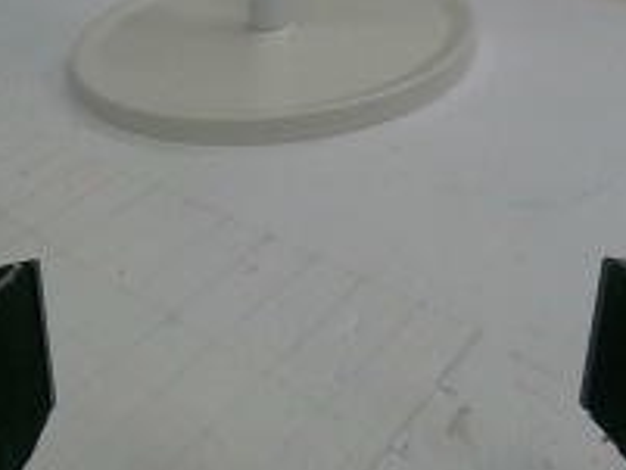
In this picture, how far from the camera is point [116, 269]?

roughly 223 mm

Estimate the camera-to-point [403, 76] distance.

roughly 299 mm

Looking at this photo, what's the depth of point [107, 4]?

roughly 440 mm

